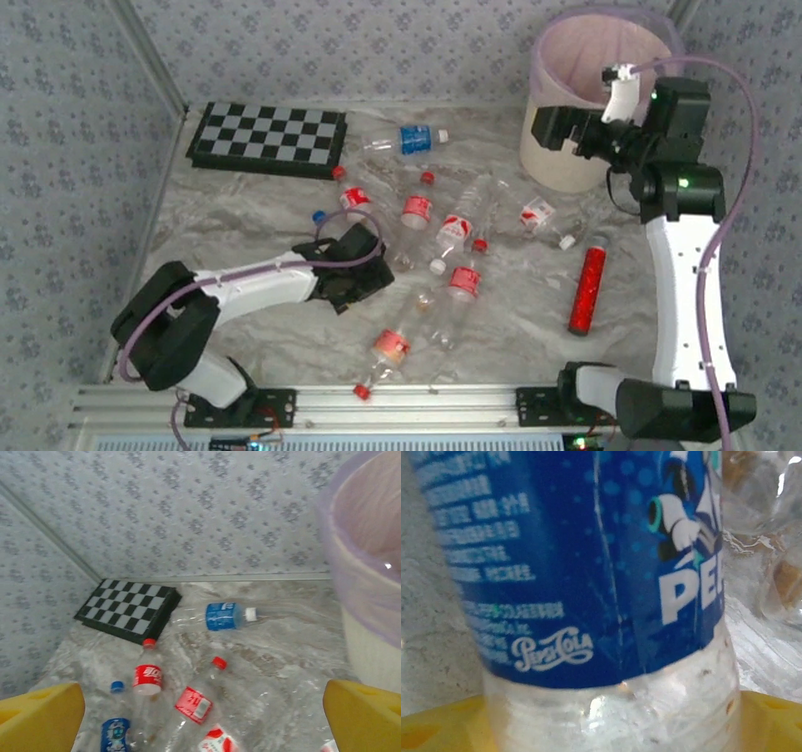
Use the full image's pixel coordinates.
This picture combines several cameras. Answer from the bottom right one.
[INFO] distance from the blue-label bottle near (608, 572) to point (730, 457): 0.081 m
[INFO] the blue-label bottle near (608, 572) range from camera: 0.057 m
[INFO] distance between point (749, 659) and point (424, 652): 0.138 m
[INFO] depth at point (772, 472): 0.111 m
